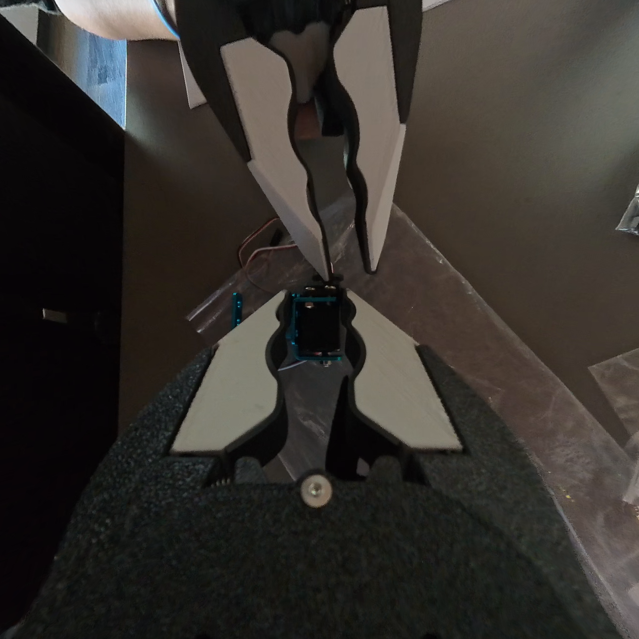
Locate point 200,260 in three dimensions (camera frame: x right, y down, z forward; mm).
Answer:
(-100, -49, 224)

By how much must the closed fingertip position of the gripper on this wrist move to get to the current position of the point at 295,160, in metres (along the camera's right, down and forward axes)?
(-0.009, -0.053, -0.038)

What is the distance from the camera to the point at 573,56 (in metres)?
0.190

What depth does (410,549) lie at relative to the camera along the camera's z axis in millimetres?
44

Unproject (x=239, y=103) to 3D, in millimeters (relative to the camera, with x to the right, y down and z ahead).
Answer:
(-32, -87, 108)

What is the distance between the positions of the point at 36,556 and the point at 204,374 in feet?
0.651

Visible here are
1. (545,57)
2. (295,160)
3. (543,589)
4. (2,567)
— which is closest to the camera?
(543,589)

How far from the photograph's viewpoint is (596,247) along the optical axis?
171 mm

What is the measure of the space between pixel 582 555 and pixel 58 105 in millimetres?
446

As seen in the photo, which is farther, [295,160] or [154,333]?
[154,333]

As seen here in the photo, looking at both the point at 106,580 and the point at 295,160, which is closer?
the point at 106,580

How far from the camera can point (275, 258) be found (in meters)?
0.211

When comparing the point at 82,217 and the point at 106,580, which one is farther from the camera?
the point at 82,217

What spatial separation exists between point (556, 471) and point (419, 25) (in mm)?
234

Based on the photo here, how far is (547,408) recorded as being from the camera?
163 millimetres

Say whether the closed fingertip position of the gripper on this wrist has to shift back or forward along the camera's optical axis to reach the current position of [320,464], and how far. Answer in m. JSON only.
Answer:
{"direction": "forward", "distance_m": 0.031}

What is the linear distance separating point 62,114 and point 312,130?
19.1 centimetres

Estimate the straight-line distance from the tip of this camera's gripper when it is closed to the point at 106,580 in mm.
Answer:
128

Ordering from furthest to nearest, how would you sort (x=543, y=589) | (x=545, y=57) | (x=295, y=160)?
(x=545, y=57), (x=295, y=160), (x=543, y=589)

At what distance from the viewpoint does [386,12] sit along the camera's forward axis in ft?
0.341

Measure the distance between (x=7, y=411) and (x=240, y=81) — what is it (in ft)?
0.684

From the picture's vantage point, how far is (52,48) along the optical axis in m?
1.418

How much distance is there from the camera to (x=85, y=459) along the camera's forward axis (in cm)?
19.1

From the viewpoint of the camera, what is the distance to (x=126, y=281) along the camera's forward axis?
23.4 cm

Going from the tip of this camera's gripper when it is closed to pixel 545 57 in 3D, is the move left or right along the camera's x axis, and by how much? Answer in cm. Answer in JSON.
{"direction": "right", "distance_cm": 16.4}

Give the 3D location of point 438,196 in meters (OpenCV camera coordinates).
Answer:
(0.086, -0.089, 0.194)

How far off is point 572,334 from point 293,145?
0.195 metres
